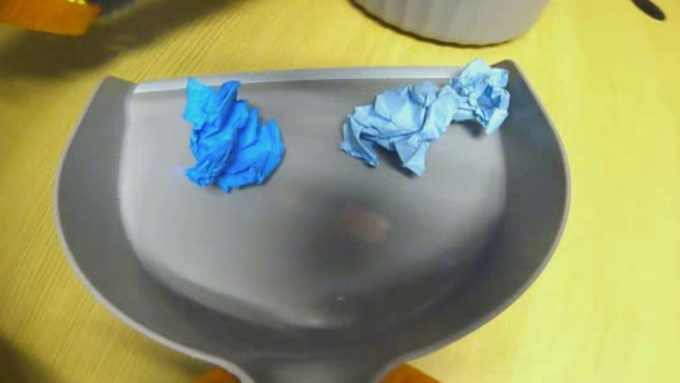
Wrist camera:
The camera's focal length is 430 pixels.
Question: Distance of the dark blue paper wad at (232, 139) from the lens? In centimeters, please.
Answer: 18.3 cm.

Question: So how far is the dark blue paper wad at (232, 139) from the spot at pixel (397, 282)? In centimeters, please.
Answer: 10.3 cm.

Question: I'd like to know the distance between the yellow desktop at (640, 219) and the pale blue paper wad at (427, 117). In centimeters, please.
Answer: 15.7 cm.

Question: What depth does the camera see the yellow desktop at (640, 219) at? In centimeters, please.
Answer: 20.5 cm.

